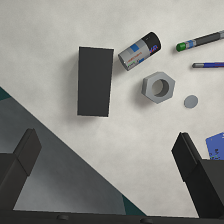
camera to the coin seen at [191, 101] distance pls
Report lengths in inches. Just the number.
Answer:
9.5
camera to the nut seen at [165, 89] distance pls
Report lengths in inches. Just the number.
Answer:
8.8
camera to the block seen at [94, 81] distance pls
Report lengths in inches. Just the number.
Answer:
7.4
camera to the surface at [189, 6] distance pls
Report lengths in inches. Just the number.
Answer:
8.1
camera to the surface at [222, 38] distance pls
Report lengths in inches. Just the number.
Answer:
8.5
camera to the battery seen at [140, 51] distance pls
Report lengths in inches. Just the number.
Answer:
7.5
